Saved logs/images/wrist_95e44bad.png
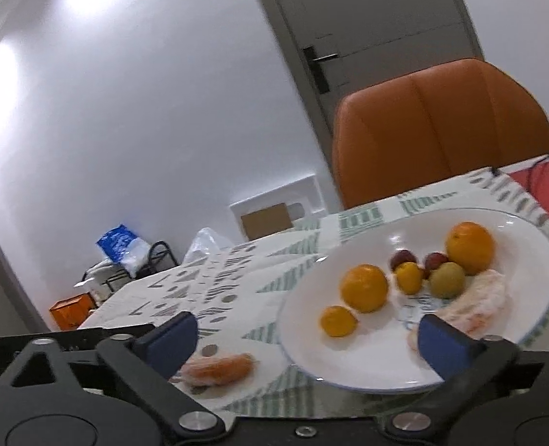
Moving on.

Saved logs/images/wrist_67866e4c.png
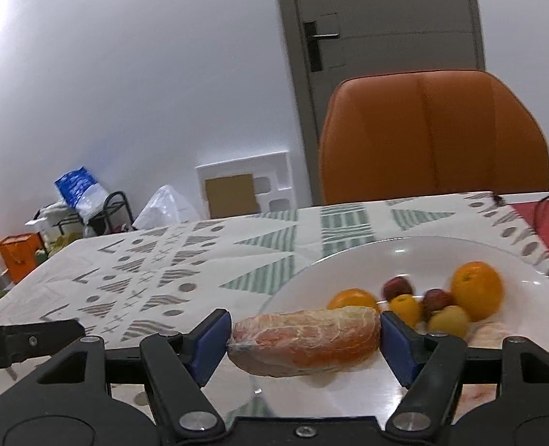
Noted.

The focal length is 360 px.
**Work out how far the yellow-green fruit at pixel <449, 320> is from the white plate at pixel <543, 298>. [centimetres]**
about 7.0 centimeters

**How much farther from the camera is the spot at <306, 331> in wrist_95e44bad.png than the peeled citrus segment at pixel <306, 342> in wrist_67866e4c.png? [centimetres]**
14.8 centimeters

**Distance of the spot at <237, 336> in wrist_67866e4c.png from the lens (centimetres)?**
about 12.1 centimeters

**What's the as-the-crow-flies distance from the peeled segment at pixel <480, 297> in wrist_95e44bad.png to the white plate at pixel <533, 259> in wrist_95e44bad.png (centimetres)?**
about 5.2 centimeters

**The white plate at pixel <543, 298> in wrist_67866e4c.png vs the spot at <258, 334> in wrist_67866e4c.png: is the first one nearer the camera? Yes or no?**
no

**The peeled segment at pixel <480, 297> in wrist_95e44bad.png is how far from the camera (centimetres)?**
about 20.2 centimeters

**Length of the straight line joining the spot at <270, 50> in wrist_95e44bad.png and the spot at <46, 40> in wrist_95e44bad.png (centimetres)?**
about 145.7 centimeters

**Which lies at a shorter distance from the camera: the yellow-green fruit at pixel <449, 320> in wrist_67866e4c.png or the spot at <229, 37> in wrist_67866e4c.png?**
the yellow-green fruit at pixel <449, 320> in wrist_67866e4c.png

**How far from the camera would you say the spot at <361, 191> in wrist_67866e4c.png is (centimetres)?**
about 63.8 centimeters

